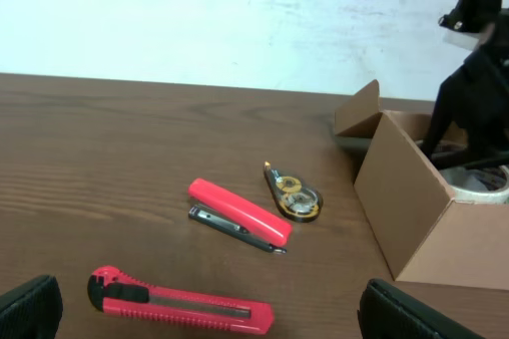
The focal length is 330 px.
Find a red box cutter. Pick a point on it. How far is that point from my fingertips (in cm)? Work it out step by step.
Where the fingertips would meet: at (205, 296), depth ≈ 9.5 cm
Red box cutter: at (122, 296), depth ≈ 24.6 cm
Forward = object depth - fingertip depth = 24.6 - 9.5 = 15.1 cm
Right of the fingertips ≈ -6.5 cm
Down from the fingertips ≈ 5.3 cm
Total distance = sqrt(forward^2 + right^2 + down^2) = sqrt(15.1^2 + (-6.5)^2 + 5.3^2) = 17.3 cm
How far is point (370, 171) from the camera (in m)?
0.35
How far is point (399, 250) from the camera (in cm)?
28.2
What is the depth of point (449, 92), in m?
0.23
